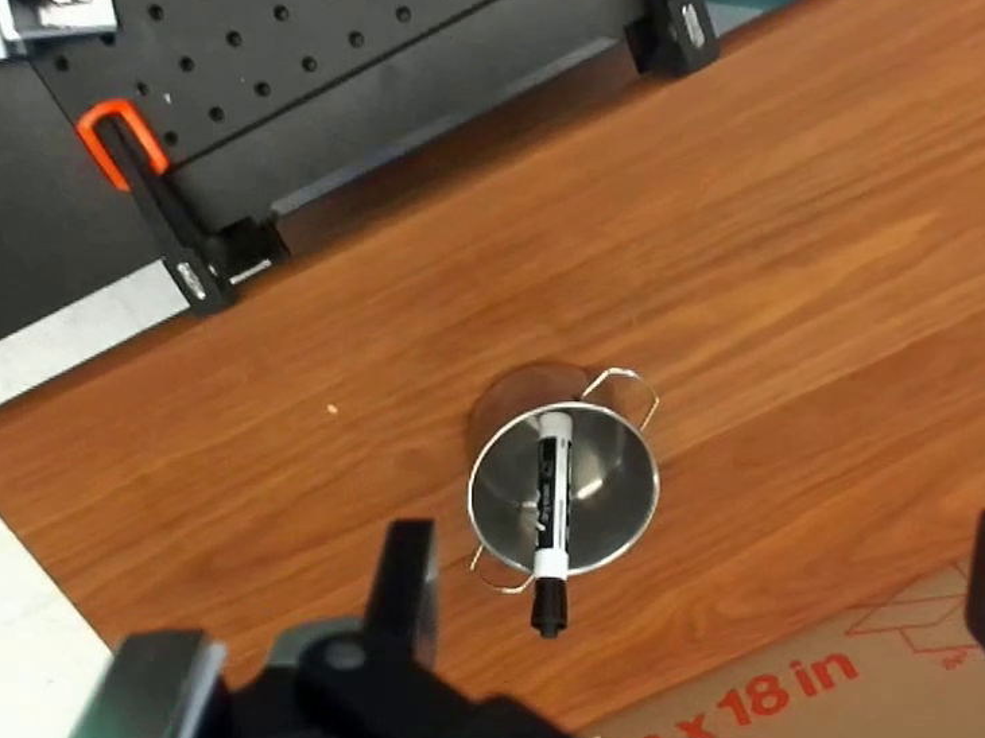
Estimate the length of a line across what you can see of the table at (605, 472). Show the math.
True size ≈ 35.7 cm
Opposite edges: (455, 132), (695, 676)
Size in the image = √((695 - 455)² + (676 - 132)²) = 595 px
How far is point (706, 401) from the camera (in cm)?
55.4
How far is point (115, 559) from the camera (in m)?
0.56
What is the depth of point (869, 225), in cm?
52.3
